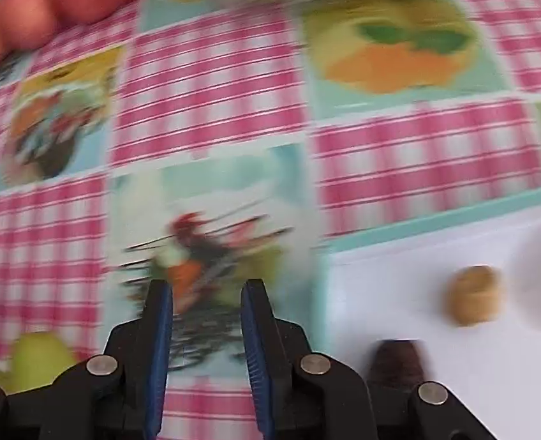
The spot at [127, 277] is at a depth of 0.20m.
Of the spot at [135, 257] and the spot at [435, 269], the one nearer the lens is the spot at [435, 269].
Looking at the spot at [18, 161] and the spot at [459, 341], what sits nearer the lens is the spot at [459, 341].
From the lens, the spot at [206, 82] is about 0.23m away.
Looking through the camera, the spot at [538, 191] is about 0.14m away.
